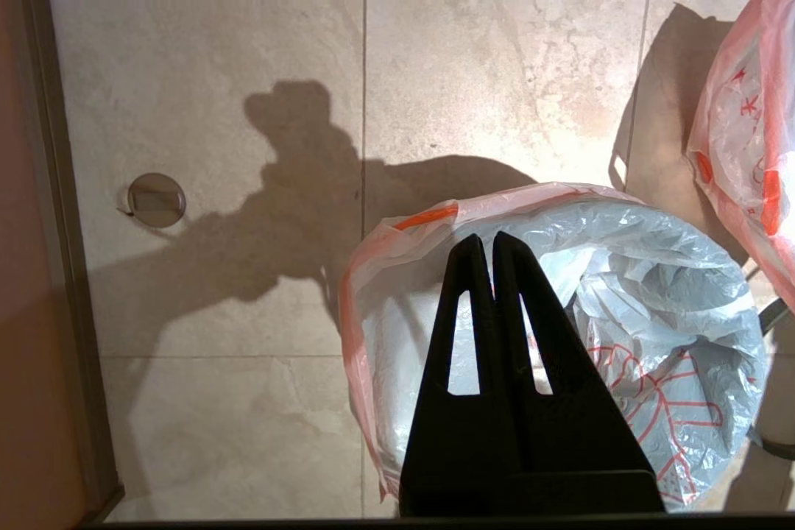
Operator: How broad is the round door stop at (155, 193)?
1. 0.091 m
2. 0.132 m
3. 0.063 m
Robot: 3. 0.063 m
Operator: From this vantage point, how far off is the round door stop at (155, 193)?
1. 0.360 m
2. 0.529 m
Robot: 2. 0.529 m
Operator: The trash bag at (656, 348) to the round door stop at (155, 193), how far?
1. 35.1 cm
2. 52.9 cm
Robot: 2. 52.9 cm
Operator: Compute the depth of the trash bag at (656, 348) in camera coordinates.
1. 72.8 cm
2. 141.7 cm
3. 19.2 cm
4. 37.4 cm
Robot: 4. 37.4 cm
